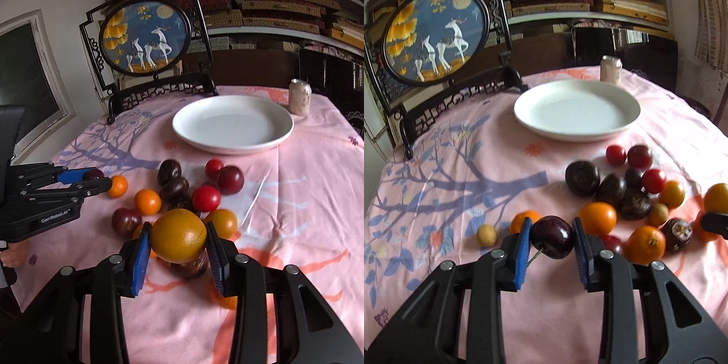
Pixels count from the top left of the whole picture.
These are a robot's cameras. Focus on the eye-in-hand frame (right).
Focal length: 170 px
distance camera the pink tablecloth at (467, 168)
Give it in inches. 10.6 in
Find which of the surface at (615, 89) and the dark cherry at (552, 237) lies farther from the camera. The surface at (615, 89)
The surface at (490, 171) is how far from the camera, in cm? 25.5 cm
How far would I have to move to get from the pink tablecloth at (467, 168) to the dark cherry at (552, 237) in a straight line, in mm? 222 mm
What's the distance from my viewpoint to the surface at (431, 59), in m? 0.281 m
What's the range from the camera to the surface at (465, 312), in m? 0.113 m
